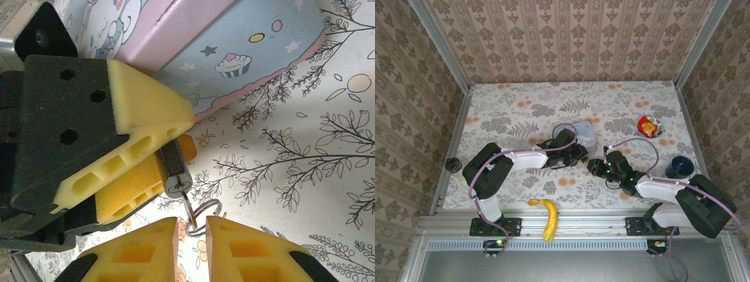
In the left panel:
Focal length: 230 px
Along the gripper's forward direction, how far do the fingertips have left to the padlock @ x=174, y=169? Use a full sentence.
For the fingertips to be even with the padlock @ x=174, y=169, the arm must advance 11 millimetres.
how do i move the hand so it points straight at the padlock @ x=174, y=169, left/right and up/down
Use a full sentence.
Pointing the fingers straight at the padlock @ x=174, y=169 calls for a shift of 7 millimetres to the left and 21 millimetres up.
